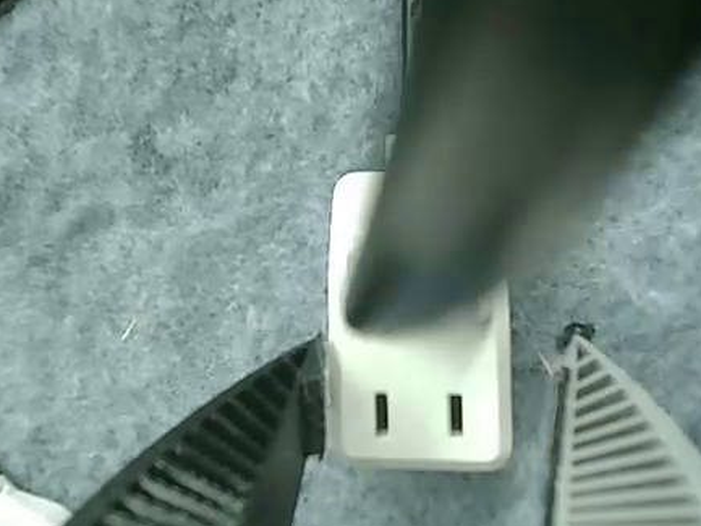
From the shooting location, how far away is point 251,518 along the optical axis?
93 millimetres

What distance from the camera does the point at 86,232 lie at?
0.146 m

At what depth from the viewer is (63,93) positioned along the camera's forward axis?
0.145m

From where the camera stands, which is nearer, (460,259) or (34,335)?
(460,259)

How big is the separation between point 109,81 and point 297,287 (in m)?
0.055

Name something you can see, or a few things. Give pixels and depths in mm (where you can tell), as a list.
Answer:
- dark blurred cord (557, 57)
- socket block (420, 415): 120 mm

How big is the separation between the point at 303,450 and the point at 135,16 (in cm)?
8.8

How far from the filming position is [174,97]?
14.2 centimetres

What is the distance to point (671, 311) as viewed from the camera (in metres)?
0.127

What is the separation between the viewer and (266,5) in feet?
0.451

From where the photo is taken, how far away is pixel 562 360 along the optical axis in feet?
0.411

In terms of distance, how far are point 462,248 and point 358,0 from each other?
5.2 centimetres

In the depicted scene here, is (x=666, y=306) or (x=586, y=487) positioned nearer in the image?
(x=586, y=487)

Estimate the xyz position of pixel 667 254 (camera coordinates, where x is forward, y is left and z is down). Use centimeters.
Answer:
(12.7, -5.5, -0.1)

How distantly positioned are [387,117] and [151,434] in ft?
0.254

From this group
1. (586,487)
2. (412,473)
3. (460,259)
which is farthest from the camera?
(412,473)

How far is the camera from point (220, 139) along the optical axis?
14.0 cm

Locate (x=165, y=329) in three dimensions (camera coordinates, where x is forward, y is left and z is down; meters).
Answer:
(0.144, 0.036, 0.013)
